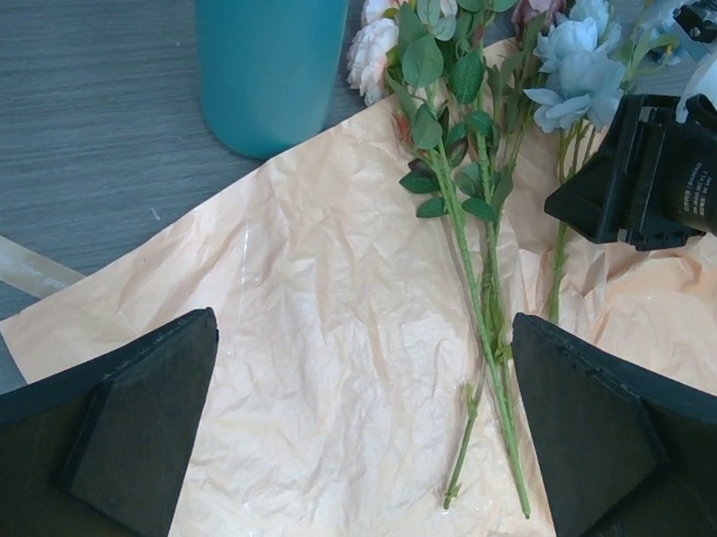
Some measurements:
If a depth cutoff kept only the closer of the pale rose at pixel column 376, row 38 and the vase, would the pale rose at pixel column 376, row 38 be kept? no
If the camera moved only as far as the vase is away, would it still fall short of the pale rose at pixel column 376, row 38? yes
